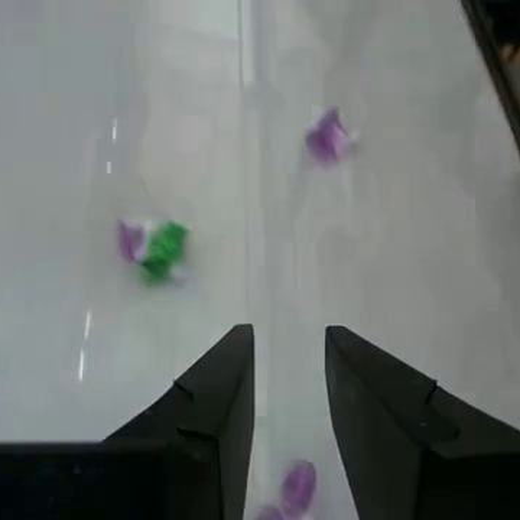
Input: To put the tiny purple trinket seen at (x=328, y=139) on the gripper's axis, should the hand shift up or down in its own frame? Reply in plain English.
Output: For pointing at the tiny purple trinket seen at (x=328, y=139), the required vertical shift in the tool frame is up.
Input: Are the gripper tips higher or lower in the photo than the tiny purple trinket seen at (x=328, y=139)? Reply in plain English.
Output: In the photo, the gripper tips appear lower than the tiny purple trinket seen at (x=328, y=139).
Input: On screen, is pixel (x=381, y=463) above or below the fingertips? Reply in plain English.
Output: In the photo, pixel (x=381, y=463) is below the fingertips.
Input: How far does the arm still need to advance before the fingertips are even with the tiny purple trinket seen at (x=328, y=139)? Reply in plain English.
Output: The forward offset of the tiny purple trinket seen at (x=328, y=139) from the gripper's fingertips along the gripper's axis is 8.8 in.
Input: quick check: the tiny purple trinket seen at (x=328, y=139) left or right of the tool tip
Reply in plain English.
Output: With respect to the fingers, the tiny purple trinket seen at (x=328, y=139) is located on the right.
